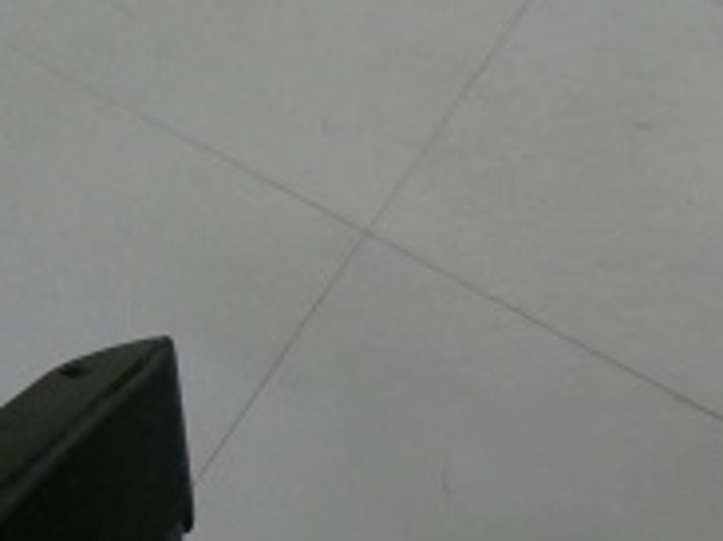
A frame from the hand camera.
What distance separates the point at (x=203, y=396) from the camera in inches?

Around 7.5 inches.

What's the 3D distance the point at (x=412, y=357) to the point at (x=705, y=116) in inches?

Best guess: 3.4 inches.

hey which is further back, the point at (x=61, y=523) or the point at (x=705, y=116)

The point at (x=705, y=116), I'd say.

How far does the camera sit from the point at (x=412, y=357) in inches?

Roughly 7.2 inches.

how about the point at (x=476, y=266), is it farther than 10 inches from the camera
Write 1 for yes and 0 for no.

0

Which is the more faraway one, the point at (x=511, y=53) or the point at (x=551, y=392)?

The point at (x=511, y=53) is further away.

